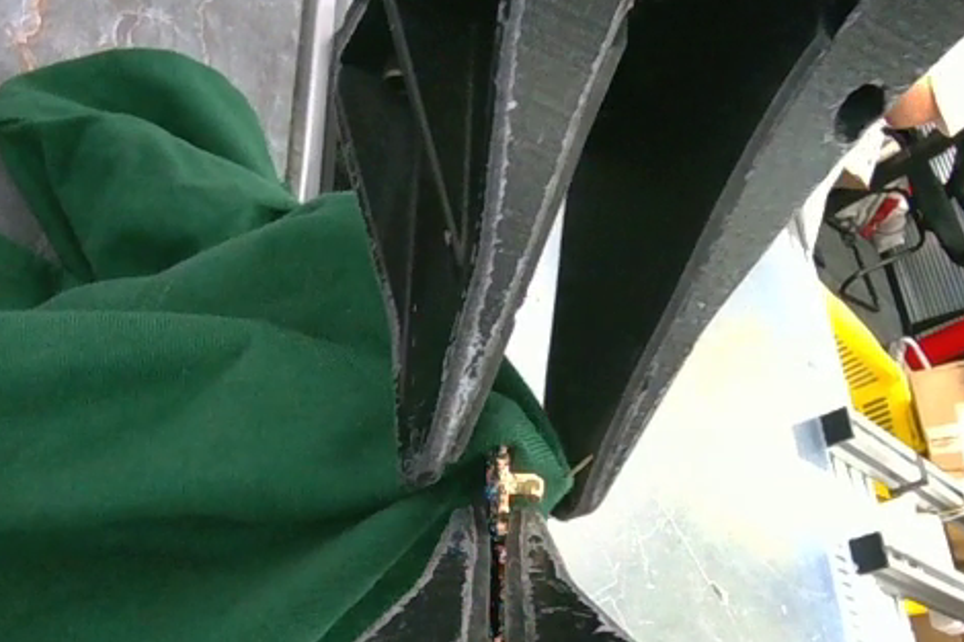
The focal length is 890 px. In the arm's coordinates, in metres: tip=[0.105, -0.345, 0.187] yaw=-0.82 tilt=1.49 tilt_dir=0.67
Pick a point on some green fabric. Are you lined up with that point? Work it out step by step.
Green fabric: at (7, 464)
Spot straight below the gripper: (324, 613)
Gap right in the picture ≈ -0.059 m
Gap up in the picture ≈ 0.028 m
Picture right, in the arm's axes = (cos(yaw), sin(yaw)) = (cos(-0.82), sin(-0.82)) = (0.682, -0.731)
Picture up, in the arm's axes = (-sin(yaw), cos(yaw)) = (0.731, 0.682)
Move = gap right · picture right + gap up · picture up = -0.059 · (0.682, -0.731) + 0.028 · (0.731, 0.682) = (-0.020, 0.062) m
Target = tip + move = (0.105, -0.345) + (-0.020, 0.062) = (0.085, -0.283) m
Distance to move = √((-0.020)² + 0.062²) = 0.065 m
Lined up (within 0.02 m)? 0.065 ≥ 0.02, so no
